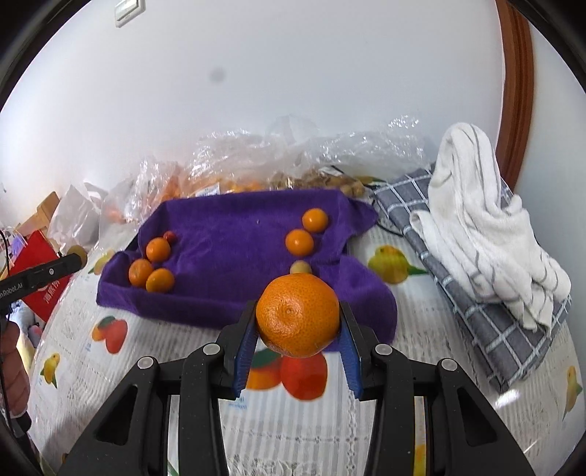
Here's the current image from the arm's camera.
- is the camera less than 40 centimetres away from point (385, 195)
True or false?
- True
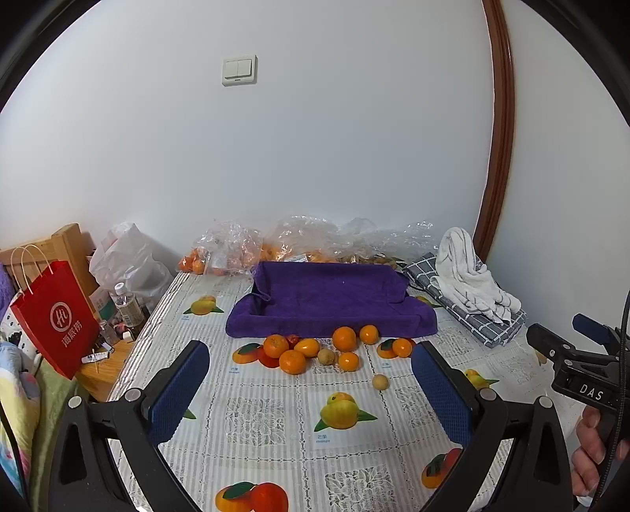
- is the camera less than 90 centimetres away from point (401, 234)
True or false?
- True
